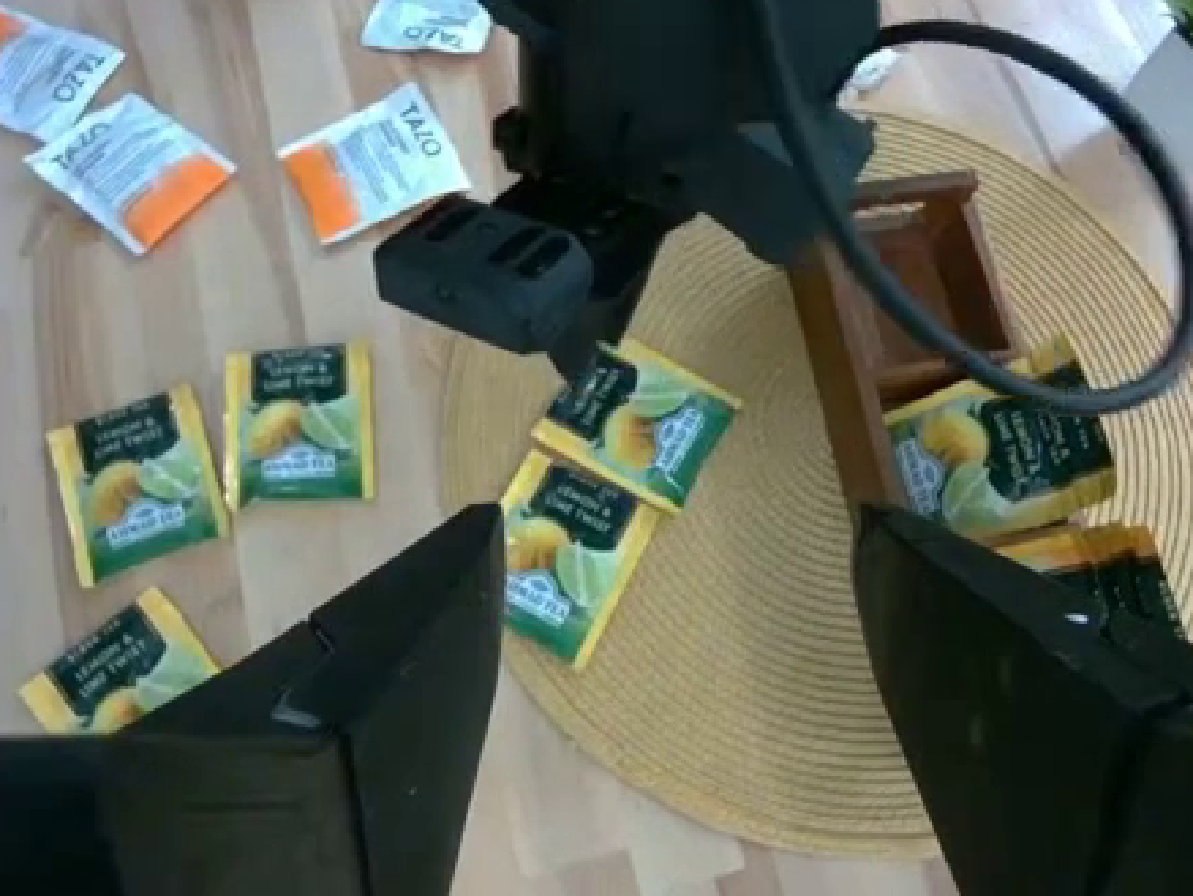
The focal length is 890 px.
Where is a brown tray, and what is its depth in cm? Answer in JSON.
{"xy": [875, 369], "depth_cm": 40.1}
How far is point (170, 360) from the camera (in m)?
0.414
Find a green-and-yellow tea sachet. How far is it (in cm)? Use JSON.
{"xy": [132, 456], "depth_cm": 39.4}
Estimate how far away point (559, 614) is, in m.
0.376
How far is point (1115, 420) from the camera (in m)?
0.423
